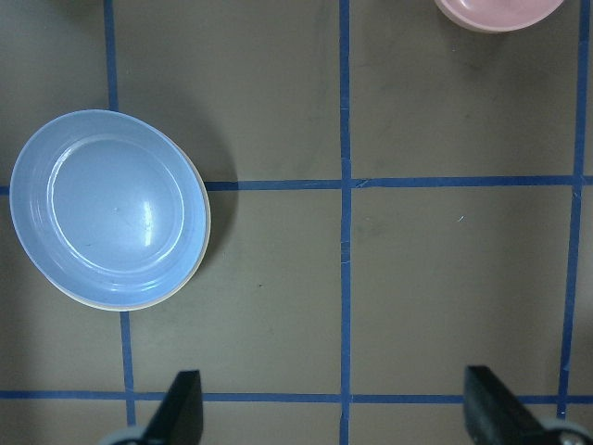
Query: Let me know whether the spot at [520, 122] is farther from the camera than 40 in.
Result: no
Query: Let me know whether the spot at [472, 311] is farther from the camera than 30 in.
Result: no
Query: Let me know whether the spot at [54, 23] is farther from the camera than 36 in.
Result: no
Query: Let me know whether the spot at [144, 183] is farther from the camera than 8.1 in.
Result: yes
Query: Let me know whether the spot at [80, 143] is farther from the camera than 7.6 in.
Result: yes
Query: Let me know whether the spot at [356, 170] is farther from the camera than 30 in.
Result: no
